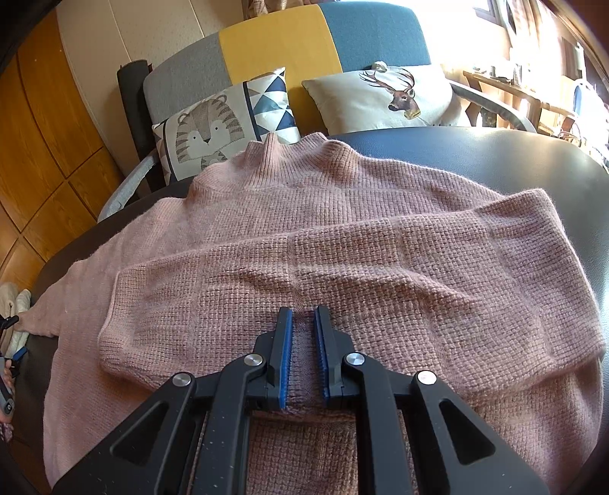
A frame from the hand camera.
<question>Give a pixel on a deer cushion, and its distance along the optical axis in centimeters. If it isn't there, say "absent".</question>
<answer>[388, 95], 50.4 cm</answer>
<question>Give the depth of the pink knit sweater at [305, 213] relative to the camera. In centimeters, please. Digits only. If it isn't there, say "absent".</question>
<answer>17.3</answer>
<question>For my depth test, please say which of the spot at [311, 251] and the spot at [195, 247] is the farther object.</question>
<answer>spot at [195, 247]</answer>
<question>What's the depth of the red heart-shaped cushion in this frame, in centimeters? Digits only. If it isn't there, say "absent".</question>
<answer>absent</answer>
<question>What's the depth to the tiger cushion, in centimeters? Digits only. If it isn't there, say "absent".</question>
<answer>59.9</answer>
